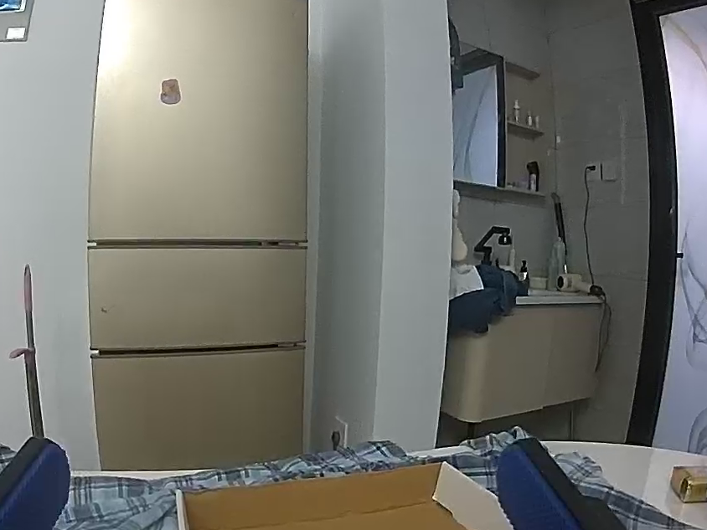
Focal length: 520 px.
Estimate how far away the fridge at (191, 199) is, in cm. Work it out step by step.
Actual size ≈ 50.9 cm
Opposite edges: (89, 199), (305, 201)
Size in the image = sqrt((305 - 89)^2 + (201 - 199)^2) = 216 px
Distance from the camera = focal length * actual size / size in the image = 520 * 50.9 / 216 = 122.5 cm
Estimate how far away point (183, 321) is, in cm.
117.1
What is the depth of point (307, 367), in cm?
185.0
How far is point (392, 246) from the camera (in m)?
1.421
